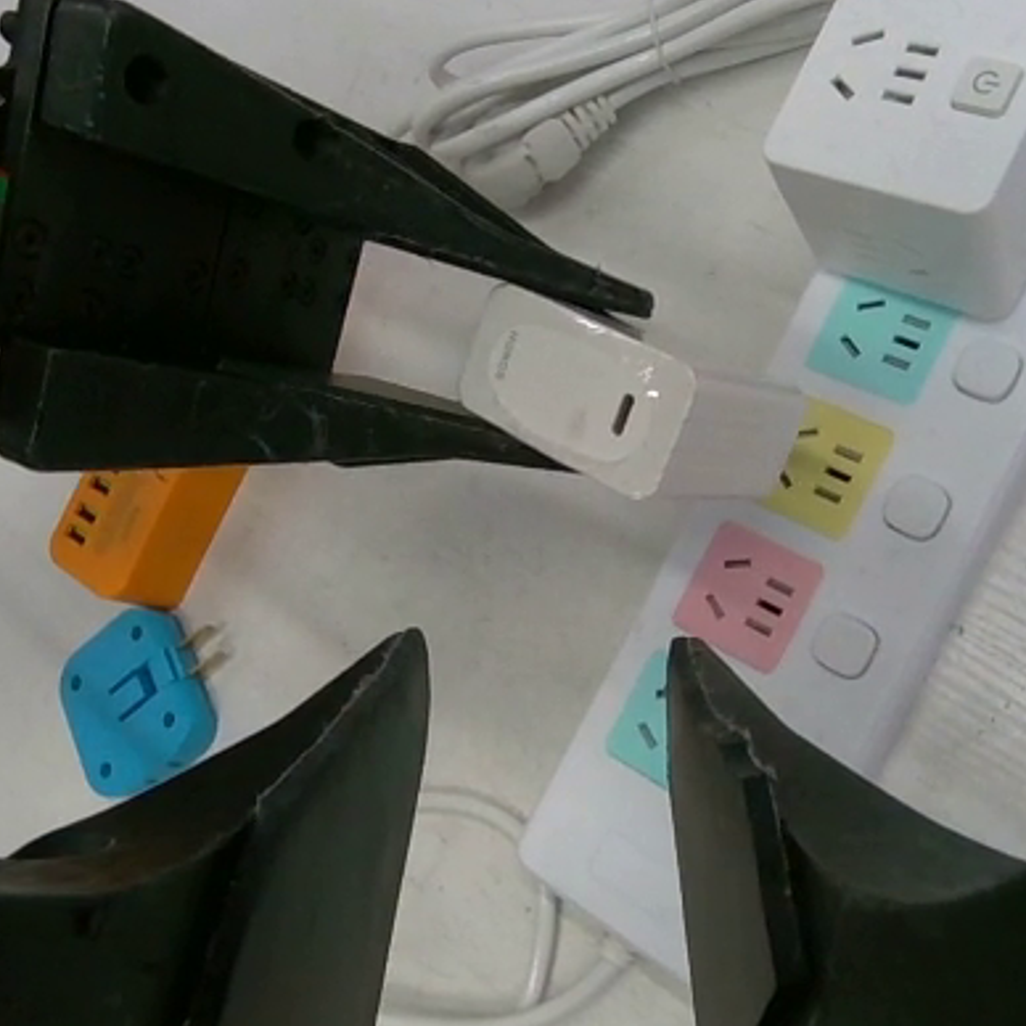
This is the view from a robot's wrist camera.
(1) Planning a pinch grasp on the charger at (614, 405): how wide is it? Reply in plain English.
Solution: Best guess: 0.029 meters.
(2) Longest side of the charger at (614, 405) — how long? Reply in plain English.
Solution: around 0.074 meters
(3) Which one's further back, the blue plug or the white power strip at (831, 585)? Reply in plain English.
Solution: The blue plug is more distant.
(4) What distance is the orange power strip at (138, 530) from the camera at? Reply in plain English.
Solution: Its depth is about 0.395 meters.
